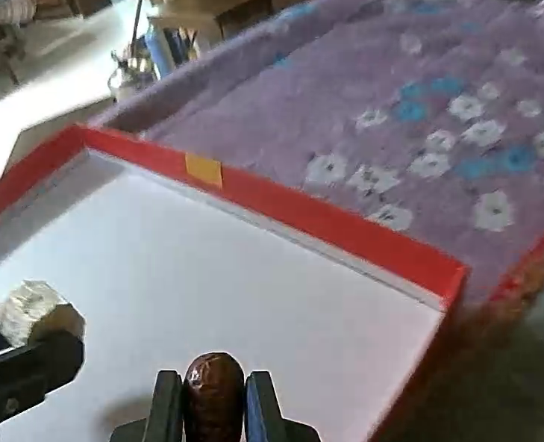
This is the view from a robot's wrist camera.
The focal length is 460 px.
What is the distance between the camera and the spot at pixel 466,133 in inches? 9.7 inches
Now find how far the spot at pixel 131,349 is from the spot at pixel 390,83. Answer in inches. 9.1 inches
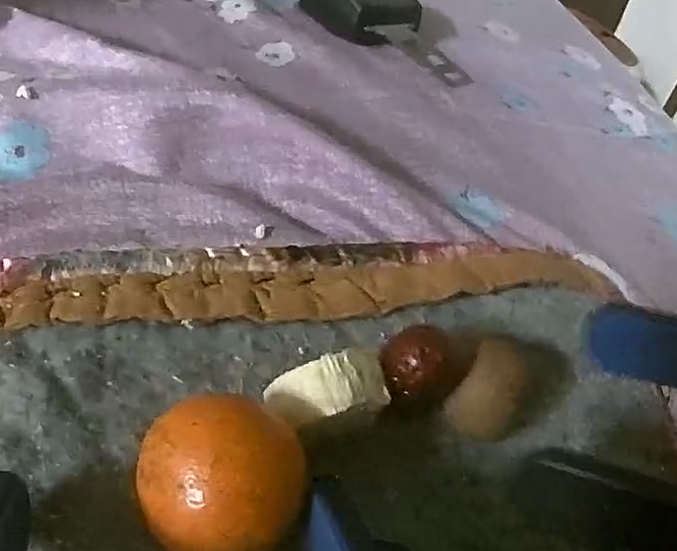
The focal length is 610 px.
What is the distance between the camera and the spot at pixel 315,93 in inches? 9.7 inches
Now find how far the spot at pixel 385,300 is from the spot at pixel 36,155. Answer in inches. 4.6 inches
